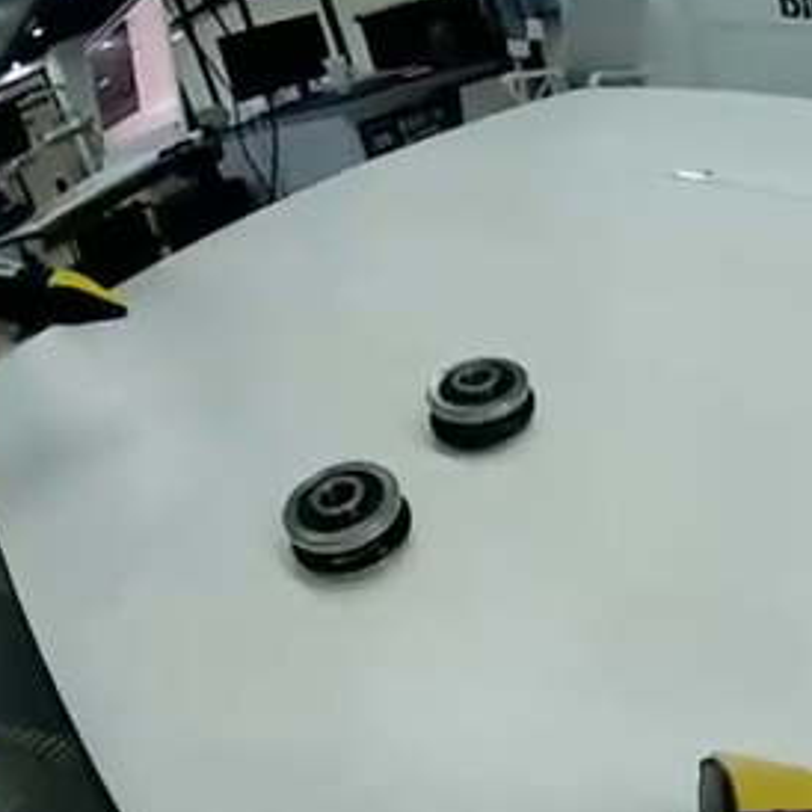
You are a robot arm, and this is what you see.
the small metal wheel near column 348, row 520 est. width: 4 cm
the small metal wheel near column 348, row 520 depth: 21 cm
